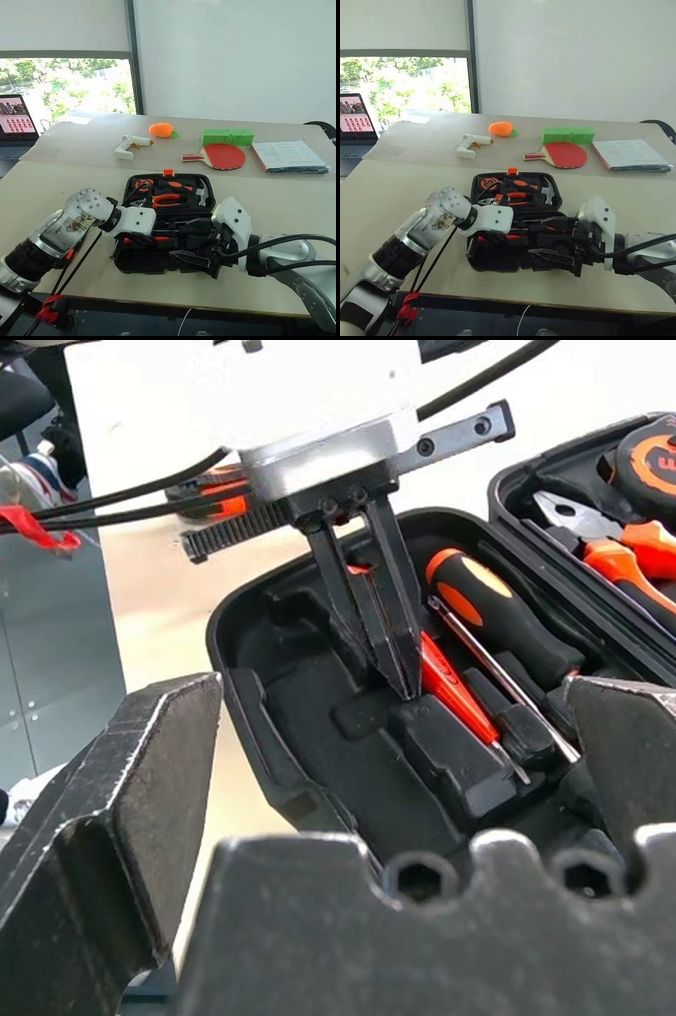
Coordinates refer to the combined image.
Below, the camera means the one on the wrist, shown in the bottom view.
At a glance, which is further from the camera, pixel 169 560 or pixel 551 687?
pixel 169 560

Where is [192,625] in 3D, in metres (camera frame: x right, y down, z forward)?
(-0.070, -0.026, 0.271)

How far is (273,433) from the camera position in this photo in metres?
0.143

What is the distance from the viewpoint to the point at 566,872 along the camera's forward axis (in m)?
0.055

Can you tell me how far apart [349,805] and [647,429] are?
0.228 meters

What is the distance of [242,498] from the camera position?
296mm

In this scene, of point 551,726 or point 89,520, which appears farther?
point 89,520

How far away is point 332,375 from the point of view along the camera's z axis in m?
0.139

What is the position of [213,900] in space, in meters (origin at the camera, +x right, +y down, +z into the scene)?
(-0.011, 0.020, 0.051)

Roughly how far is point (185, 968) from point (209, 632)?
0.644ft

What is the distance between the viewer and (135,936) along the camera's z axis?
6.7cm

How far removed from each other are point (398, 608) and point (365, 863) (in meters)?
0.162

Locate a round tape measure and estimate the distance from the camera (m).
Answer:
[675,467], 0.246 m

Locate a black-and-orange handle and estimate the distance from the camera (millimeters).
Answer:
[497,620], 223 millimeters

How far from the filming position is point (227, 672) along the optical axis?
22.7 cm

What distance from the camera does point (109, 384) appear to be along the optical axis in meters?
0.447

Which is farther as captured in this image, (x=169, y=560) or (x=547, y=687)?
(x=169, y=560)

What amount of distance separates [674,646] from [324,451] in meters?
0.136

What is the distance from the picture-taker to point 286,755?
0.203m
